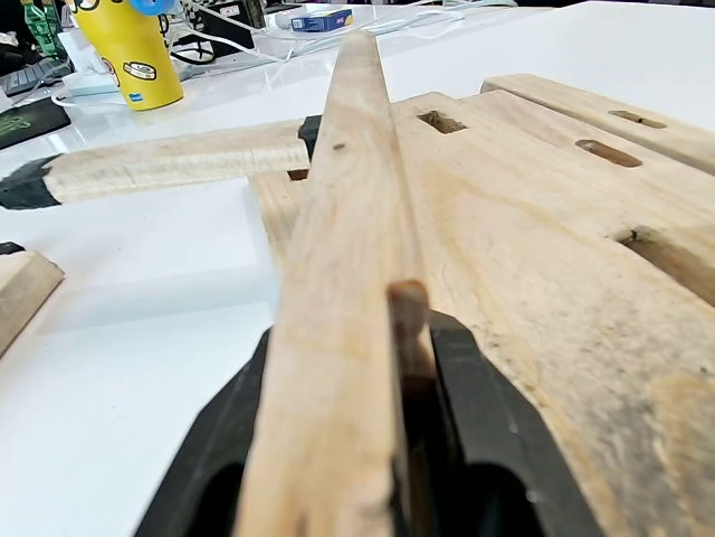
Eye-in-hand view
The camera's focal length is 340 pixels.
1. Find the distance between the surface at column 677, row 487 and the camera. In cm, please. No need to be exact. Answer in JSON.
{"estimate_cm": 8}
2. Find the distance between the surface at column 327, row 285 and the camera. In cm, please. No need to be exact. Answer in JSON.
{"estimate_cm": 7}
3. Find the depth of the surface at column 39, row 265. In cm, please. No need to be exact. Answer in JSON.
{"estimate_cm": 17}
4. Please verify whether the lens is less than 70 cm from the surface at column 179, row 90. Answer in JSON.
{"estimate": true}
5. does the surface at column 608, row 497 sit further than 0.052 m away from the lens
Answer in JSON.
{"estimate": true}
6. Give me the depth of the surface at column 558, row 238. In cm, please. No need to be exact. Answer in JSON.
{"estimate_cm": 12}
